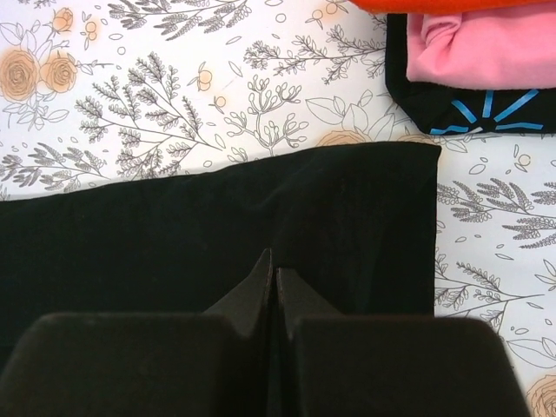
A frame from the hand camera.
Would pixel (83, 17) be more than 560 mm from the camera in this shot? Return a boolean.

false

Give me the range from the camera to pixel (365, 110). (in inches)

The camera is 7.9 in from pixel (365, 110).

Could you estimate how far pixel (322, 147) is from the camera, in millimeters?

About 206 mm.

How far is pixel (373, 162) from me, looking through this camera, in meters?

Depth: 0.183 m.

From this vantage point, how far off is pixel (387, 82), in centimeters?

Roughly 18.7 cm.

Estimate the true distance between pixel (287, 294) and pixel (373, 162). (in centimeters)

~11.3 cm

